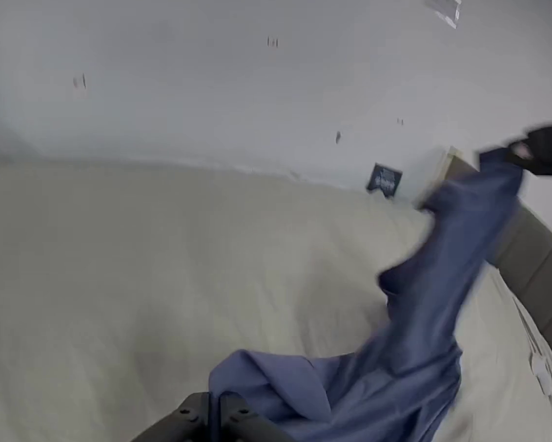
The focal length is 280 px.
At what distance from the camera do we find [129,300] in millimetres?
387

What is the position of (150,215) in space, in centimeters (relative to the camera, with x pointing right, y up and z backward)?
(-29.4, 2.1, -61.1)

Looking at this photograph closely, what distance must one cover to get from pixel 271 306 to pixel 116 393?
292 millimetres

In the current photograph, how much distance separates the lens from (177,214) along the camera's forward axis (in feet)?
2.113

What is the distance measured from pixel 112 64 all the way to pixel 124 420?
101.9 centimetres

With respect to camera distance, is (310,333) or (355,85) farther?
(355,85)

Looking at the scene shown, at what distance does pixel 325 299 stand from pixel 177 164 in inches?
28.53

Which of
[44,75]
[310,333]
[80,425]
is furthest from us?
[44,75]

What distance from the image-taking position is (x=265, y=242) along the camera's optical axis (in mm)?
640

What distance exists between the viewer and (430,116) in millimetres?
1137

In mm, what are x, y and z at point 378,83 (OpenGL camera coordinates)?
(428, 561, -1020)

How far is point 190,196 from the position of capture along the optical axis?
742 millimetres

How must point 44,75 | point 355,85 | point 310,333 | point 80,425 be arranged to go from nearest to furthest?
point 80,425 < point 310,333 < point 44,75 < point 355,85

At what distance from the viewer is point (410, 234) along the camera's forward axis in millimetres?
948

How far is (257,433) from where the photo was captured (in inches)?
2.60

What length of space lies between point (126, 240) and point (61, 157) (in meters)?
0.682

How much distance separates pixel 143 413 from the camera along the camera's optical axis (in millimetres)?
250

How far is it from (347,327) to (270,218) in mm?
366

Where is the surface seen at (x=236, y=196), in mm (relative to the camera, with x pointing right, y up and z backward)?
(-112, 73, -812)

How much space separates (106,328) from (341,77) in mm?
1086

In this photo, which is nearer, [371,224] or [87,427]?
[87,427]

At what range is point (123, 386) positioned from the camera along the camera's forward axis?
270 millimetres

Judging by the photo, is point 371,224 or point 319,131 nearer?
point 371,224
